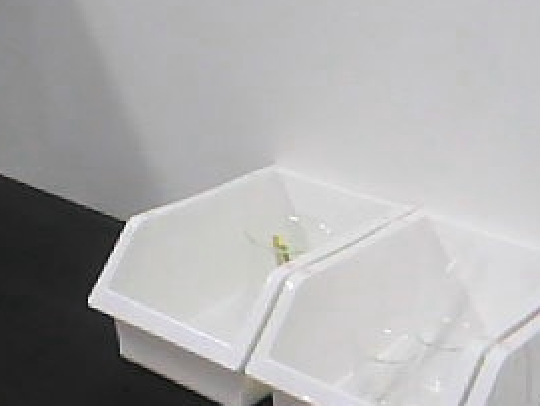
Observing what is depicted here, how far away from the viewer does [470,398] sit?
619 millimetres

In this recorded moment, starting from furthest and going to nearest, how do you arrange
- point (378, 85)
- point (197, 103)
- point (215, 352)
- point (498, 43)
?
point (197, 103) → point (378, 85) → point (498, 43) → point (215, 352)

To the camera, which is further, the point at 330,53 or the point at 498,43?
the point at 330,53

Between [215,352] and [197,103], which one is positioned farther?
[197,103]

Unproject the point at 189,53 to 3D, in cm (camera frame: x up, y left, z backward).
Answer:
(14.4, 7.7, -97.5)

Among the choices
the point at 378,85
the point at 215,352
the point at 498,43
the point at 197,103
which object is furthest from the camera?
the point at 197,103

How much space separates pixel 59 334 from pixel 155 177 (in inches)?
9.88

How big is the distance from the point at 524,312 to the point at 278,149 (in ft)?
1.095

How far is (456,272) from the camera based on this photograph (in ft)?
2.750

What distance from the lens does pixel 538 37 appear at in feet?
2.480

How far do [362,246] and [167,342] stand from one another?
0.170 meters

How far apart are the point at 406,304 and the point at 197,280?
18.2cm

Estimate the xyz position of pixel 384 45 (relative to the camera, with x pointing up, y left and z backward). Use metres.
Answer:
(0.131, -0.096, -0.841)

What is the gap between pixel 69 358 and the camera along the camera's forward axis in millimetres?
819

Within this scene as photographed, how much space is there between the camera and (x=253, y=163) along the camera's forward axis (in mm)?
964

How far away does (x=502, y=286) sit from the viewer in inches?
32.07

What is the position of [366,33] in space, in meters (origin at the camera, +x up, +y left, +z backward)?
(0.143, -0.082, -0.849)

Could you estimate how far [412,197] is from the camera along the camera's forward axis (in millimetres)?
863

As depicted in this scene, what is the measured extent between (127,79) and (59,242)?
183 millimetres

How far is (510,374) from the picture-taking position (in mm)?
633

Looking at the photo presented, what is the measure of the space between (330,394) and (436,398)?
141 millimetres

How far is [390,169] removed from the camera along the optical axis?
0.870m
